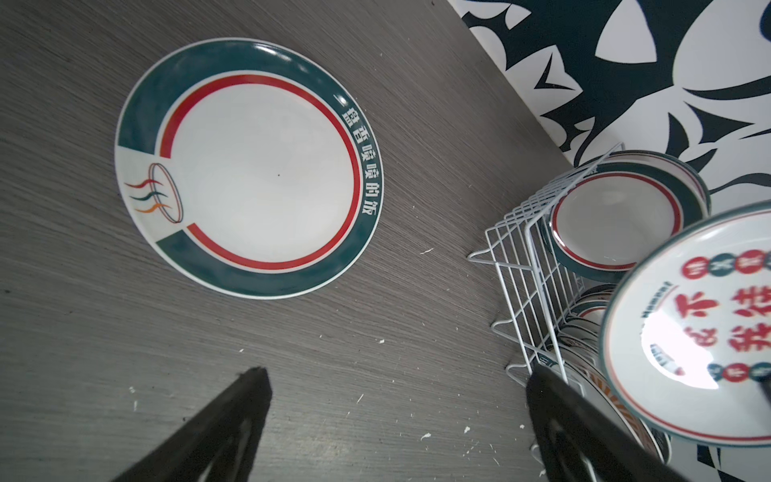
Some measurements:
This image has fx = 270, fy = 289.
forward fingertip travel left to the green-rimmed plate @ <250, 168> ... 15.2 centimeters
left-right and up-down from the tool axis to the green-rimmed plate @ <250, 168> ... Left 11.4 centimeters, up 3.4 centimeters
